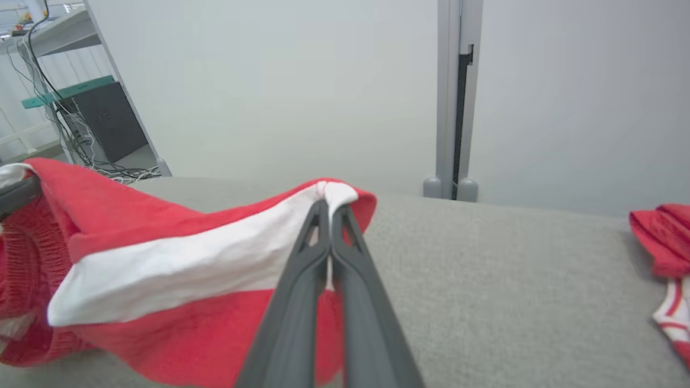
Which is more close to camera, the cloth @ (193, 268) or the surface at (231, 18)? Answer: the cloth @ (193, 268)
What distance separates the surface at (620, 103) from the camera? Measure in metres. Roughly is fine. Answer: about 0.45 metres
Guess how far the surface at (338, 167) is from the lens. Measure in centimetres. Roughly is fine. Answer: about 72 centimetres
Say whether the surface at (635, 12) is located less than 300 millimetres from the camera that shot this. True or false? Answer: false
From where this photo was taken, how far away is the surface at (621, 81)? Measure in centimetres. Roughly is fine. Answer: about 43 centimetres
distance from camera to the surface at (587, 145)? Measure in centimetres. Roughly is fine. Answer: about 49 centimetres
